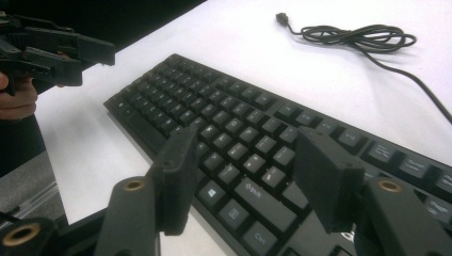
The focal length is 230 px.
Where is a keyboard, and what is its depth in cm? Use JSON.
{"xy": [249, 202], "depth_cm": 15.9}
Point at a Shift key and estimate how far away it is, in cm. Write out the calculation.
Pixel: (275, 214)
Endpoints: (238, 186), (290, 227)
Span in pixels = √((290 − 238)² + (227 − 186)²) = 66 px
True span ≈ 4.4 cm
Distance from the camera = focal length × true span ÷ span in pixels = 230 × 4.4 ÷ 66 = 15.3 cm
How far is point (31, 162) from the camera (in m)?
1.326
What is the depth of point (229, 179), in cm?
17.5
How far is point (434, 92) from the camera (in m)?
0.206
